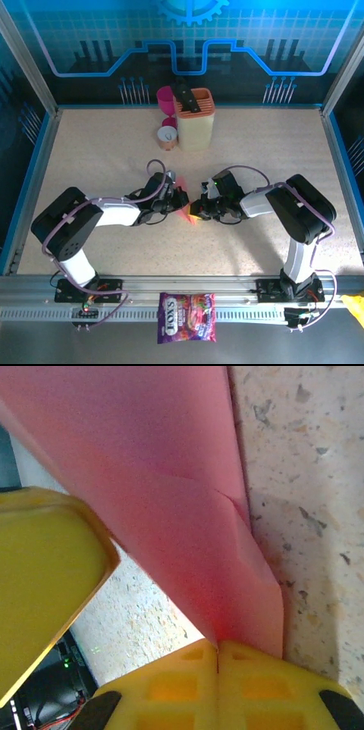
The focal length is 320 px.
sideways move to the sheet at (171, 485):
11 millimeters to the left
Wrist image vertical direction from the gripper's centerline for the sheet at (171, 485):
Up
